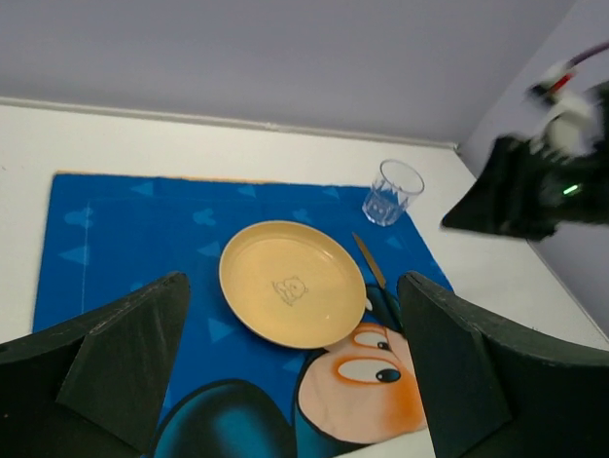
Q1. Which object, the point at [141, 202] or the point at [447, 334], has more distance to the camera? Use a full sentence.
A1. Checking the point at [141, 202] against the point at [447, 334], the farther from the camera turns out to be the point at [141, 202].

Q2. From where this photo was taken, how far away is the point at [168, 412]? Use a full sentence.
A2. The z-distance from the camera to the point at [168, 412] is 36.7 centimeters.

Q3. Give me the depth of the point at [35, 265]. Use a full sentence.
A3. Along the camera's viewing axis, the point at [35, 265] is 41.9 centimeters out.

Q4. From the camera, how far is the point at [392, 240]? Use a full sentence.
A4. The range from the camera to the point at [392, 240] is 65.3 centimeters.

